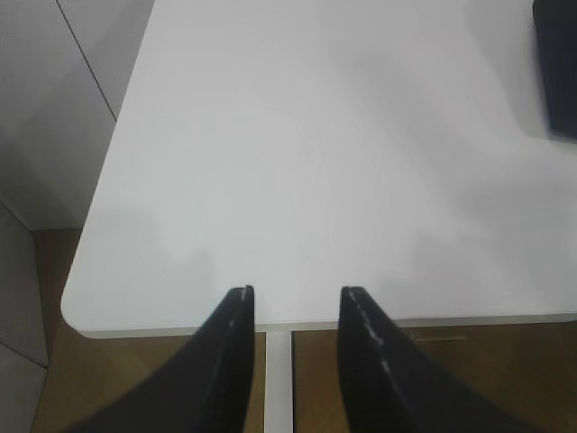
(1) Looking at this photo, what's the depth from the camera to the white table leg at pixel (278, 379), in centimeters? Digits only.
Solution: 106.7
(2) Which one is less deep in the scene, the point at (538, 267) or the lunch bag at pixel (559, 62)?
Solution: point at (538, 267)
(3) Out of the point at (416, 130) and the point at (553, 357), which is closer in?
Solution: point at (416, 130)
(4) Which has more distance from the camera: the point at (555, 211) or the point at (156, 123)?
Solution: point at (156, 123)
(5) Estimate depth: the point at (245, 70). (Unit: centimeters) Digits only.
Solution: 52.4
